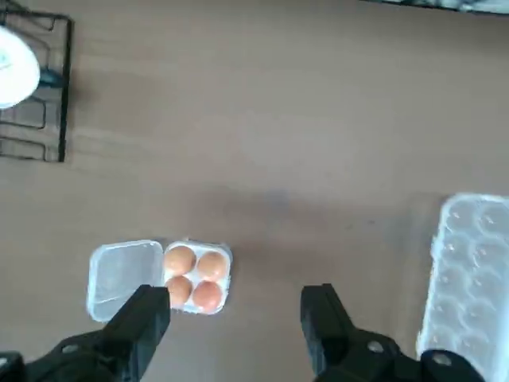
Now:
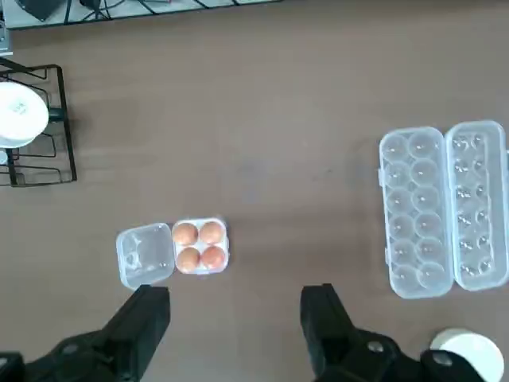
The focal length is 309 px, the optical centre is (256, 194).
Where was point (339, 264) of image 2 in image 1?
hidden
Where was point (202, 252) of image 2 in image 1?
[195, 286]
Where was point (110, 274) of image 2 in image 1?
[79, 283]
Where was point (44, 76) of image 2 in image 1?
[49, 27]
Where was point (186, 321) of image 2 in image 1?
[158, 358]
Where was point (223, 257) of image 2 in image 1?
[219, 297]
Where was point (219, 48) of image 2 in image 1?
[271, 41]
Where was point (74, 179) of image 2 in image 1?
[60, 160]
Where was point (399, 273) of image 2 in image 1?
hidden
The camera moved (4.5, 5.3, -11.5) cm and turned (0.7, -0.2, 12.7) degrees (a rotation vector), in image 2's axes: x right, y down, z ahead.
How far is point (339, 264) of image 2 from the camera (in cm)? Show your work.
In image 1: hidden, so can't triangulate
Estimated depth ≈ 59.5 cm
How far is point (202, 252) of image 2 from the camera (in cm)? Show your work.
In image 1: (195, 286)
Lens distortion: small
Corrected for the turn = (195, 286) rotated by (-0.7, 0.2, -12.7) degrees = (218, 301)
Shift in y = 301 - 252 = 49 px
Pixels from centre = 301 - 194 = 107 px
Depth = (focal length · move down - pixels from centre · move ahead) / shift = (309 · 5.3 - 107 · (-11.5)) / 49 = (1637.7 - (-1230.5)) / 49 = 2868.2 / 49 = 58.5 cm
